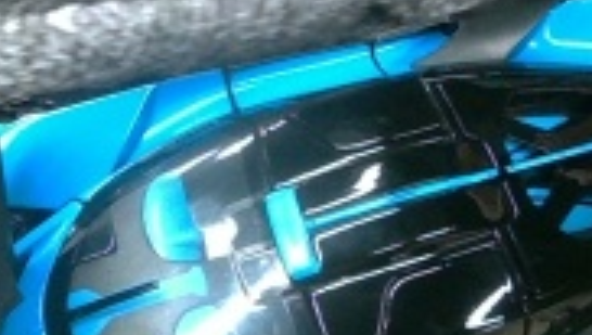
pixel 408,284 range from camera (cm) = 9.0
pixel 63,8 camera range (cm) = 10.7
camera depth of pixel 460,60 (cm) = 11.1
